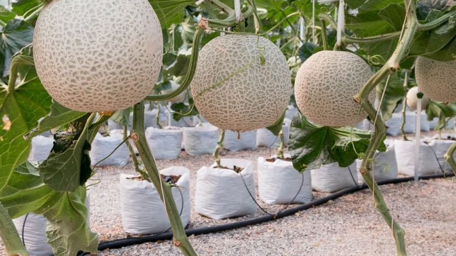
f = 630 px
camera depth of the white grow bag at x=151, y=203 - 2.055 m.
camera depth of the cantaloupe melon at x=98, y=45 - 0.692 m.
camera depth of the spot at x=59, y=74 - 0.702 m.
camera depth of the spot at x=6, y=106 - 0.907 m.
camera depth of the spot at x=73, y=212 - 1.081 m.
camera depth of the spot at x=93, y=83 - 0.699 m.
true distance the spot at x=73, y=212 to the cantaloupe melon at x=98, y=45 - 0.491 m.
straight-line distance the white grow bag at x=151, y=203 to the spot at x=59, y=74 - 1.417 m.
